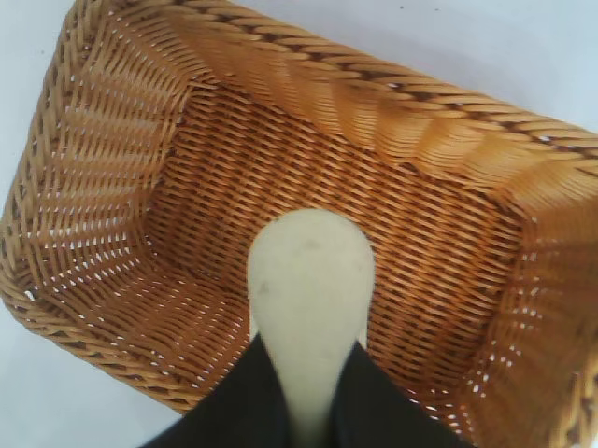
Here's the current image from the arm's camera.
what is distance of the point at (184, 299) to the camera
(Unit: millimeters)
291 mm.
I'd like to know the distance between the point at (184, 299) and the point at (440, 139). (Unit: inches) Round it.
7 in.
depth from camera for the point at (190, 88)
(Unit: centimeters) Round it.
29 cm.
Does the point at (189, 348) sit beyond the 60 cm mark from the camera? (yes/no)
No.
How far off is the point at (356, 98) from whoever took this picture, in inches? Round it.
9 in.
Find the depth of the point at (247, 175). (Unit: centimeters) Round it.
30 cm.
